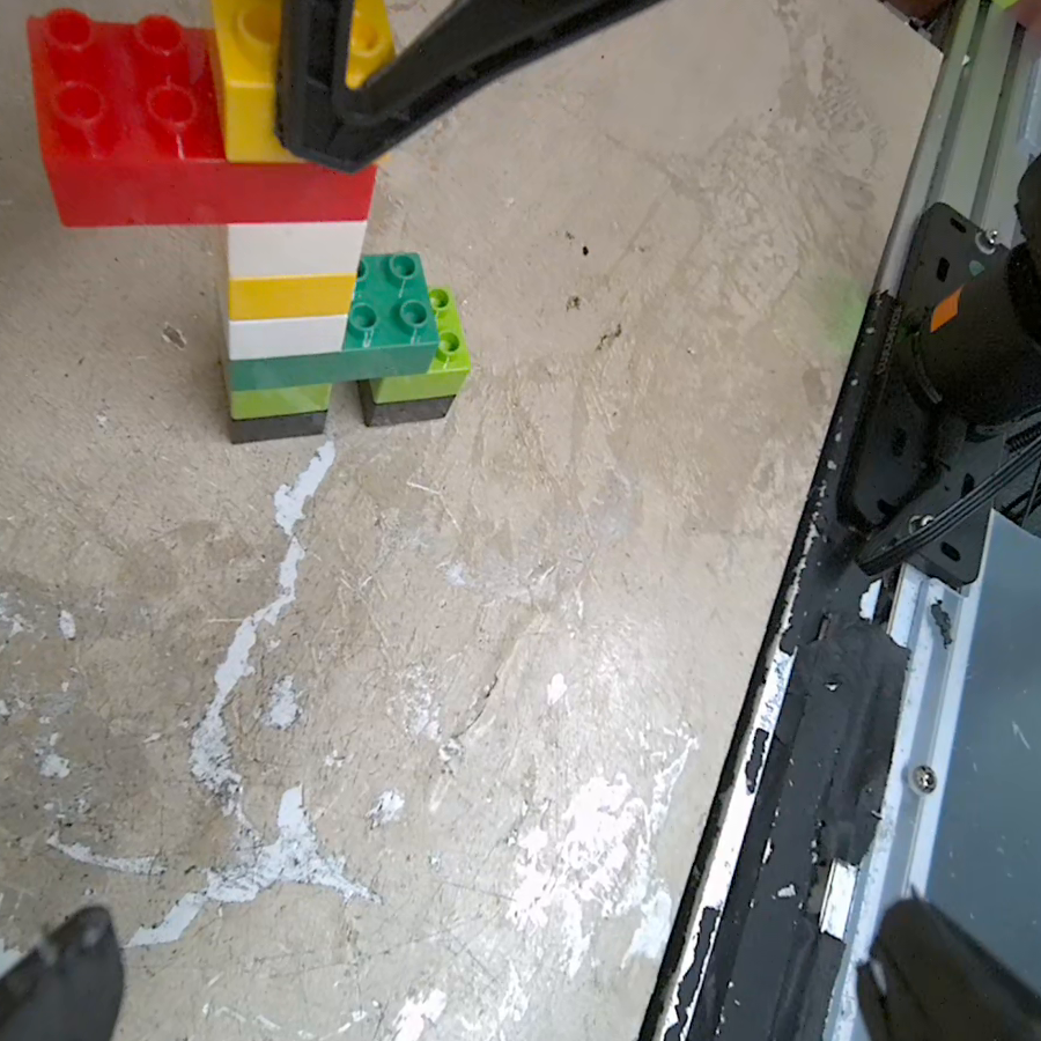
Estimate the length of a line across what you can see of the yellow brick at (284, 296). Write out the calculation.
Physical size ≈ 3.0 cm
Edges: (230, 299), (353, 293)
Apparent size = sqrt((353 - 230)^2 + (299 - 293)^2) = 123 px
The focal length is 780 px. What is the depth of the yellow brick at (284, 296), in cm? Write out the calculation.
Distance from the camera = focal length * physical size / apparent size = 780 * 3.0 / 123 = 19.0 cm
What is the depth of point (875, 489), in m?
0.351
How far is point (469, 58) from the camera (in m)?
0.130
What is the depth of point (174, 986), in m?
0.222
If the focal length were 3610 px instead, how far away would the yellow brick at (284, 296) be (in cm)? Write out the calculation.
Distance from the camera = focal length * physical size / apparent size = 3610 * 3.0 / 123 = 88.0 cm
